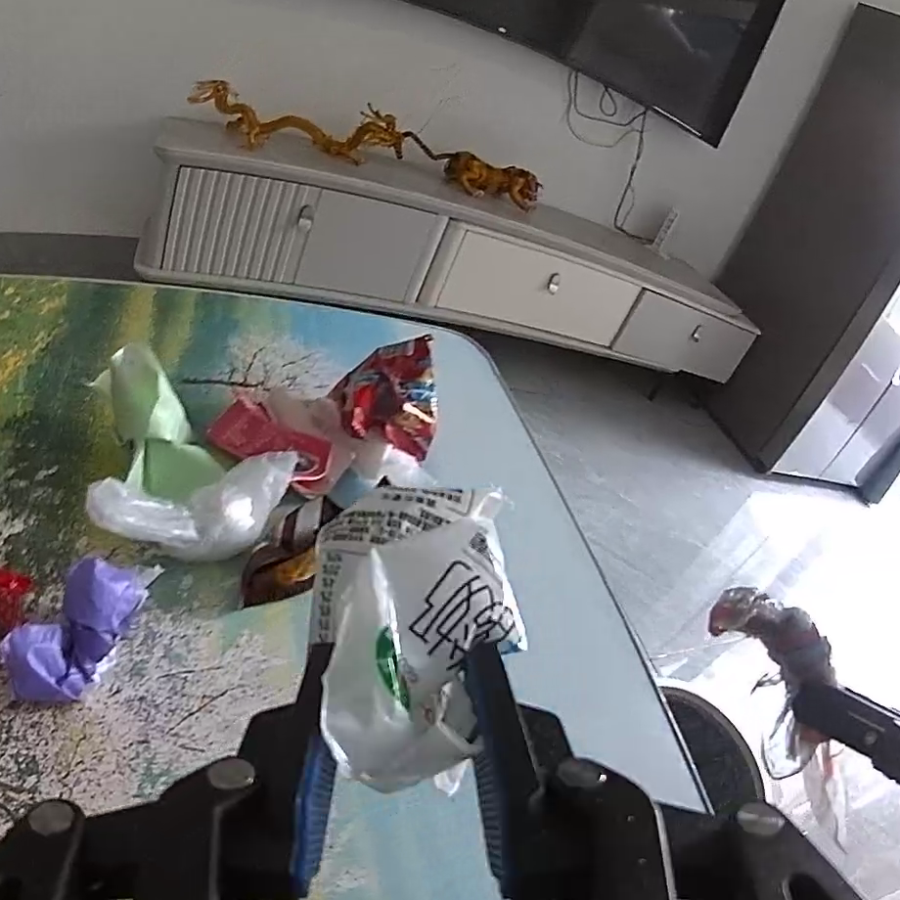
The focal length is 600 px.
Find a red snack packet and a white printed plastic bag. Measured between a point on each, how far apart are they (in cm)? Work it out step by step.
Red snack packet: pixel (384, 397), depth ≈ 32.7 cm
White printed plastic bag: pixel (412, 578), depth ≈ 12.6 cm
Difference in the image plane ≈ 7.5 cm
Depth difference = 32.7 - 12.6 = 20.1 cm
Distance = √(difference in the image plane² + depth difference²) = √(7.5² + 20.1²) = 21.5 cm
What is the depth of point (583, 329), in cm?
153.2
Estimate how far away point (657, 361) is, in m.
1.677
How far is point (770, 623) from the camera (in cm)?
20.3
